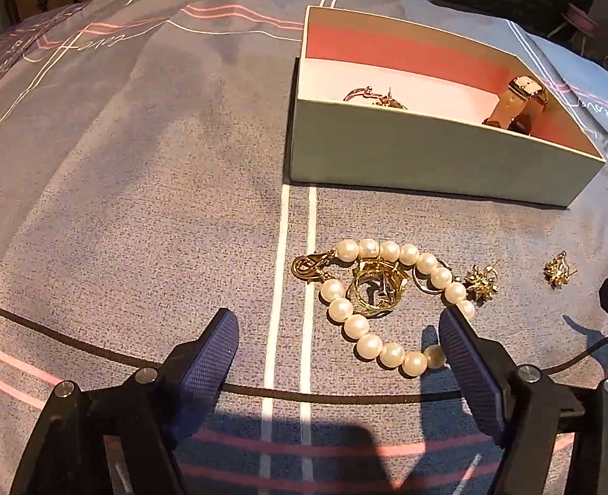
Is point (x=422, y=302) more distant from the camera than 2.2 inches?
yep
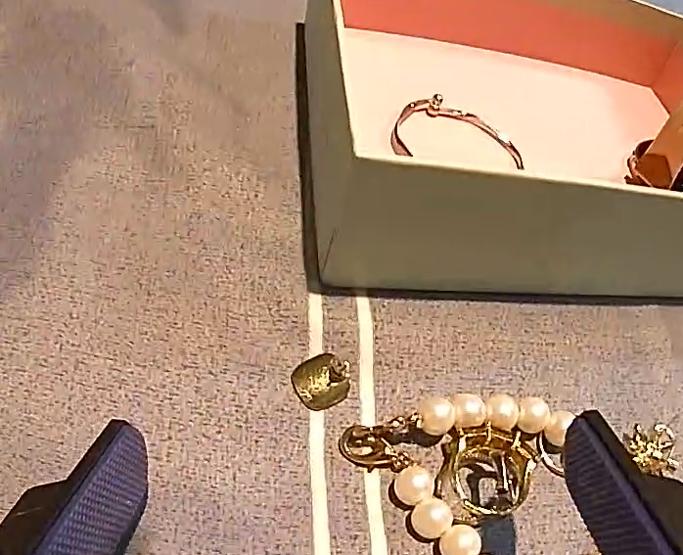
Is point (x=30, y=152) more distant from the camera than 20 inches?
nope
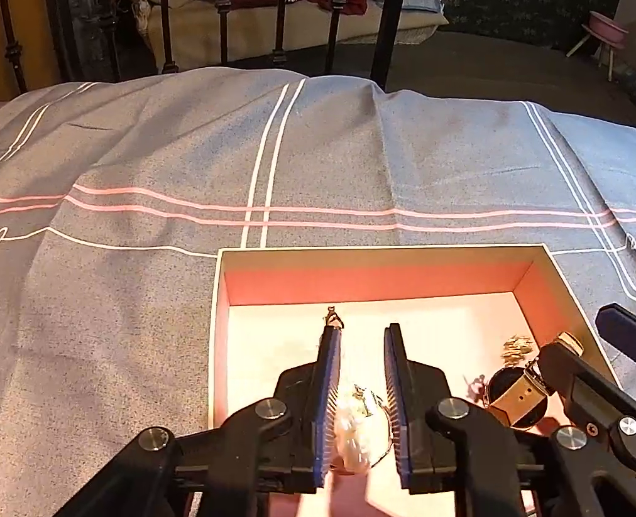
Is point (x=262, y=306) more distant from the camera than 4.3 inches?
yep
